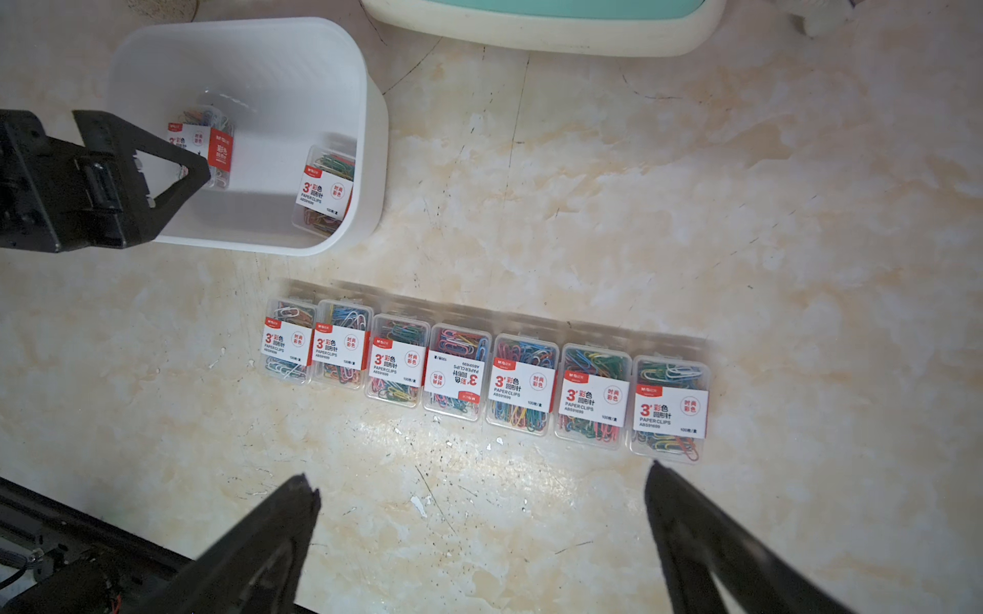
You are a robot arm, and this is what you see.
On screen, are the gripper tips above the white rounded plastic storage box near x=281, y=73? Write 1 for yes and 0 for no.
0
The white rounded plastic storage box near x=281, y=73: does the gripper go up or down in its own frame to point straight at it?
Up
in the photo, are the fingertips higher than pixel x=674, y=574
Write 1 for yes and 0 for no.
1
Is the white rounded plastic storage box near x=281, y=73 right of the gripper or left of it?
Left
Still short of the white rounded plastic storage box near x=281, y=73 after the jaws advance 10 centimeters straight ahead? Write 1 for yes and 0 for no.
1
